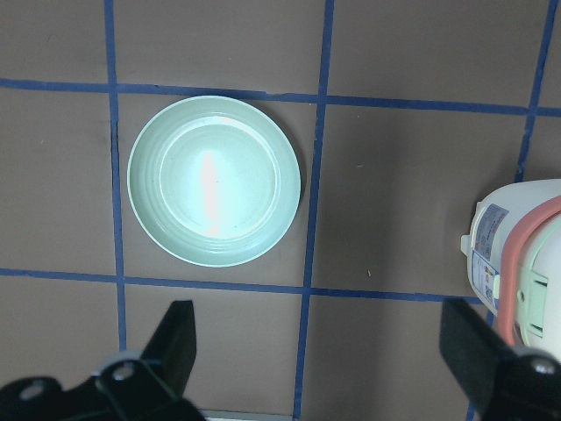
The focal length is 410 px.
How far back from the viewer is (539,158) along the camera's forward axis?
47.7cm

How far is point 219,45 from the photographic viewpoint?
46.4 centimetres

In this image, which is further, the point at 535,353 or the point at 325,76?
the point at 325,76

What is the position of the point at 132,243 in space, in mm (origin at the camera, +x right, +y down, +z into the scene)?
(-190, 42, 509)

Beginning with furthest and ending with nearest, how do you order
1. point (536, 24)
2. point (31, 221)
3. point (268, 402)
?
point (268, 402), point (31, 221), point (536, 24)

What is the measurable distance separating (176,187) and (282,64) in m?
0.191

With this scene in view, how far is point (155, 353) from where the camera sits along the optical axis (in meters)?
0.111

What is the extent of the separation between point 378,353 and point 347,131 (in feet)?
0.941

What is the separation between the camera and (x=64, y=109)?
48.1cm

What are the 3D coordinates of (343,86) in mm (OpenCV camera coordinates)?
(68, -143, 469)

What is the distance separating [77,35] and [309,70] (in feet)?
0.888

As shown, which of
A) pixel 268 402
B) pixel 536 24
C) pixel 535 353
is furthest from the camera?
pixel 268 402

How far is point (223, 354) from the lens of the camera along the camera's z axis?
20.97 inches

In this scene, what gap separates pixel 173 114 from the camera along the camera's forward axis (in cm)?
47.2

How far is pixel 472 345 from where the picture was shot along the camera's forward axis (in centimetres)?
12.1

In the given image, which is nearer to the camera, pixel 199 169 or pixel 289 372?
pixel 199 169

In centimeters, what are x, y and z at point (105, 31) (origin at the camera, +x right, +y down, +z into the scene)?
(-20.5, -20.5, 46.4)

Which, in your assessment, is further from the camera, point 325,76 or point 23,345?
point 23,345

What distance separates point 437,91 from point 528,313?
263 mm

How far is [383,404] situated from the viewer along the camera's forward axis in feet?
1.769

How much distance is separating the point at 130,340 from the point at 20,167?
0.844 feet

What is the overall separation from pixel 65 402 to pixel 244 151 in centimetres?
40.1

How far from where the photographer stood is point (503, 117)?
470 millimetres
